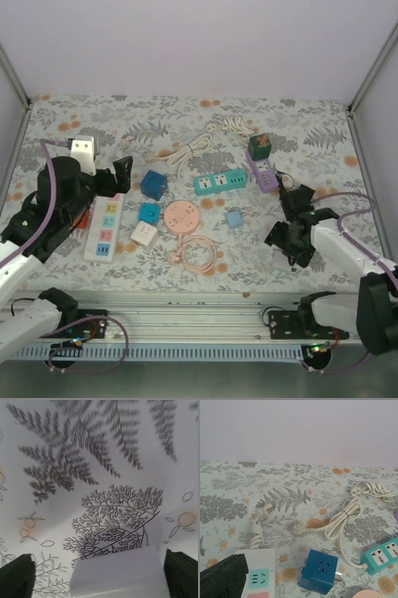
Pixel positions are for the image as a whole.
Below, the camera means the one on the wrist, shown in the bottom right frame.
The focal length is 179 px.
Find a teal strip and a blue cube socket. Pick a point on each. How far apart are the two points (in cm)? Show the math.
Teal strip: pixel (391, 552), depth ≈ 43.3 cm
Blue cube socket: pixel (318, 571), depth ≈ 33.0 cm
Offset in the image plane ≈ 17.4 cm
Depth offset = 43.3 - 33.0 = 10.3 cm
Distance = sqrt(offset in the image plane^2 + depth offset^2) = sqrt(17.4^2 + 10.3^2) = 20.2 cm
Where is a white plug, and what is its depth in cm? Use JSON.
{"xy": [299, 530], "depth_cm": 42.0}
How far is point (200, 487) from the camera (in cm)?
47.0
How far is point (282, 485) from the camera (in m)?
0.547
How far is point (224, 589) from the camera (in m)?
0.079
